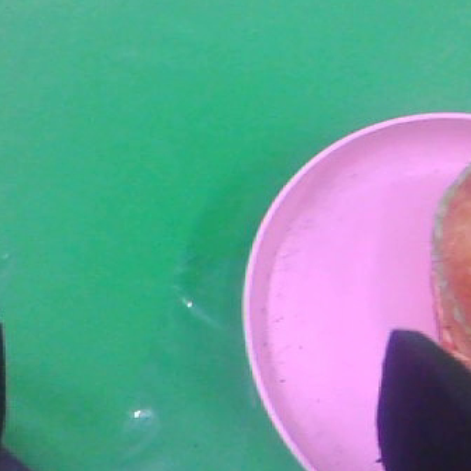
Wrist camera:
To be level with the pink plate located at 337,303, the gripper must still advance 0.195 metres.
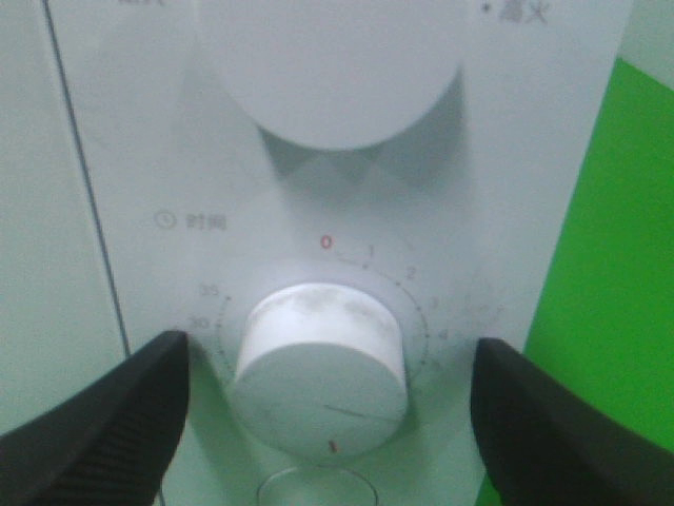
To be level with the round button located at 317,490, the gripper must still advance 0.014 metres.
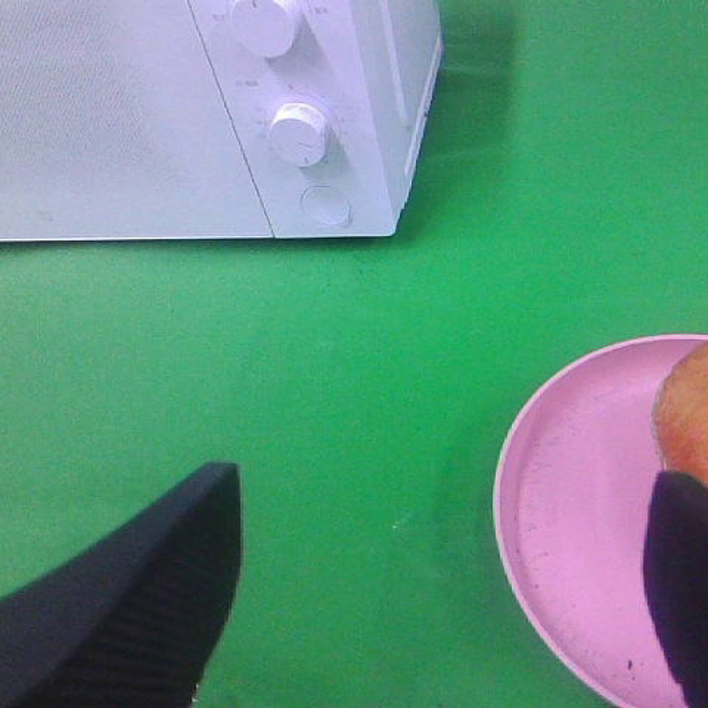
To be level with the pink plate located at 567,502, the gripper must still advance 0.225 metres.
